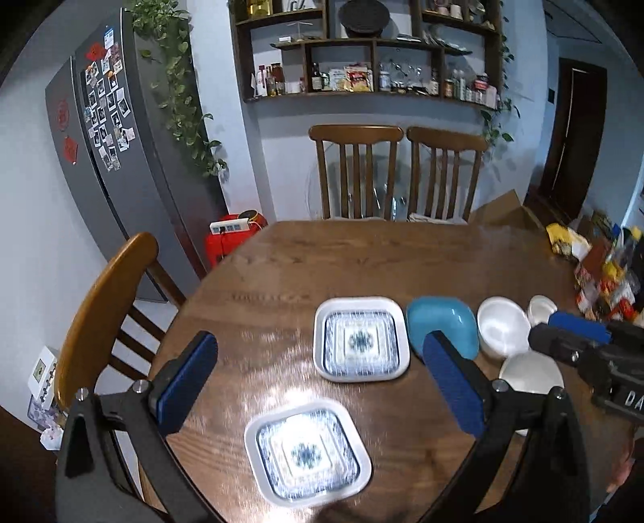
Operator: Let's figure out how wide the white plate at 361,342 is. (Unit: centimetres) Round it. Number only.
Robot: 16
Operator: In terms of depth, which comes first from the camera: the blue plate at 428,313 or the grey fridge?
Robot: blue plate
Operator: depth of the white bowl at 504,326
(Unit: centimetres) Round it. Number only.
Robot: 37
